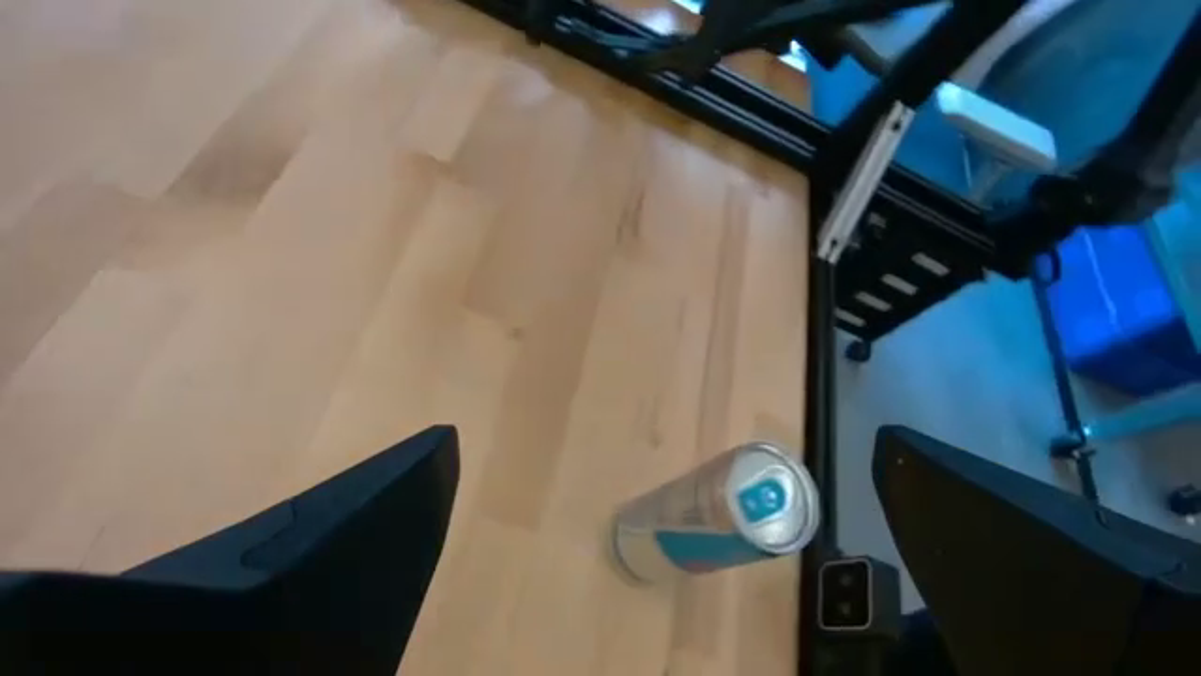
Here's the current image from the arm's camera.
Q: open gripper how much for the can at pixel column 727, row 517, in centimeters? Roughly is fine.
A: Approximately 5 cm.
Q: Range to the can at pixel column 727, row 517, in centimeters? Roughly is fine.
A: Approximately 27 cm.
